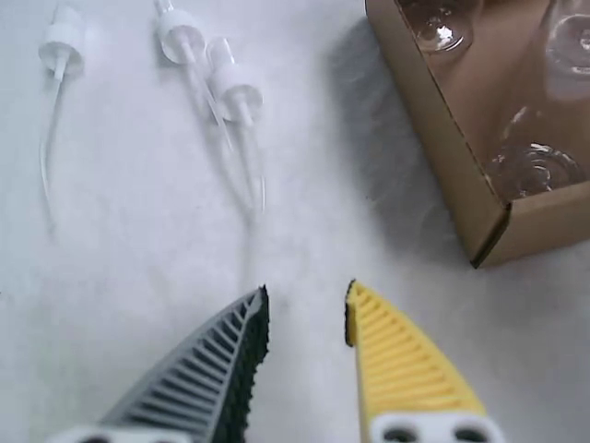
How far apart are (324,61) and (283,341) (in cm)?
14.0

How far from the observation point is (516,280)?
16.6 centimetres

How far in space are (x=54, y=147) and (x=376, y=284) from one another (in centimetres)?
17.6

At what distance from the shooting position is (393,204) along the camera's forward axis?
183 millimetres

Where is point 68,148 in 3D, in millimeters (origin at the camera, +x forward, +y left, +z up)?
(217, 113, 36)

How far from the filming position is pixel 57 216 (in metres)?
0.203

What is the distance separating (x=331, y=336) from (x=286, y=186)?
69 millimetres

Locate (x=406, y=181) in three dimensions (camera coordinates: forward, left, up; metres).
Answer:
(0.186, -0.052, 0.017)

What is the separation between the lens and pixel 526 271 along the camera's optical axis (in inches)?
6.54

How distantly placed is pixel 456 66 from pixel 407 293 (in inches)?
4.39

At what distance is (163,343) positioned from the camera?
17.4cm

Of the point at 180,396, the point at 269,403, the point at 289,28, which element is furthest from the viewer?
the point at 289,28

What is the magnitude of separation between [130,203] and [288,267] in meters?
0.083

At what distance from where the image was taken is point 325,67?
0.215 m

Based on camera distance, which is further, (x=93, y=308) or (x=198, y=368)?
(x=93, y=308)

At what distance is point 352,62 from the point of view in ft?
0.701

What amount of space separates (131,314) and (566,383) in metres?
0.172

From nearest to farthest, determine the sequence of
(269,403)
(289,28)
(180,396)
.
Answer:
(180,396), (269,403), (289,28)

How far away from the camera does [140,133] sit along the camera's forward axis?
8.44 inches

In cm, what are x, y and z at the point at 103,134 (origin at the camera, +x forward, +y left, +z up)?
(21.7, 9.5, 4.4)

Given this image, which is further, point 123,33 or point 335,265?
point 123,33

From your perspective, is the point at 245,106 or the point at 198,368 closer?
the point at 198,368

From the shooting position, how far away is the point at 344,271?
0.575 feet
